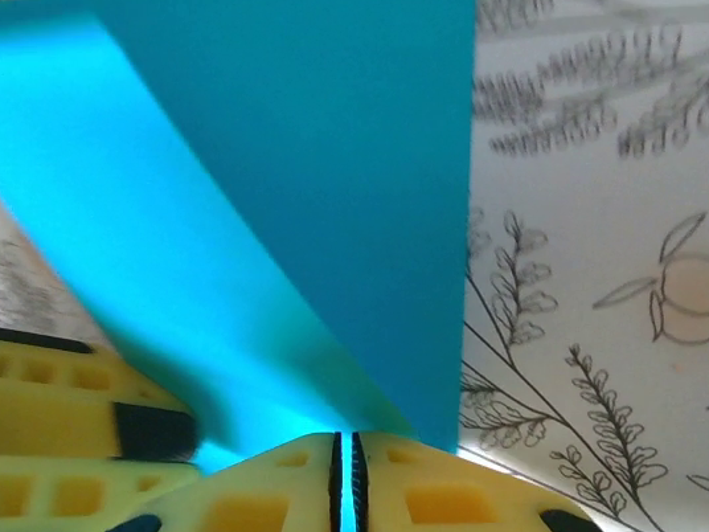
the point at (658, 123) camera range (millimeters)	72
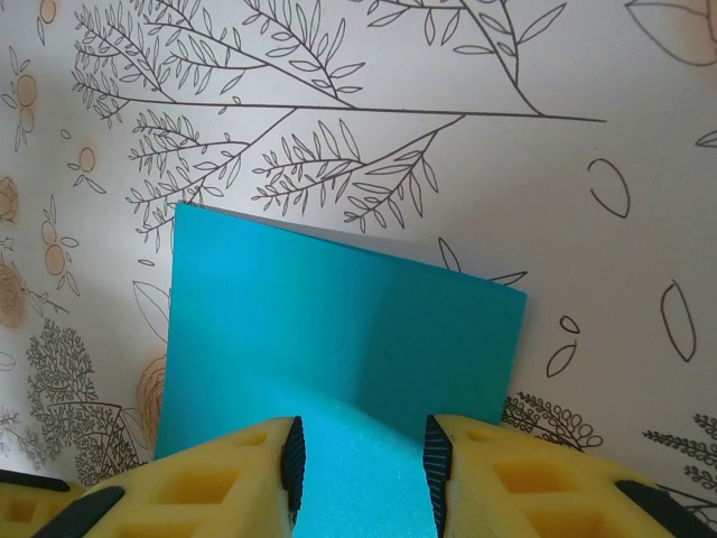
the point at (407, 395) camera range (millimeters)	96
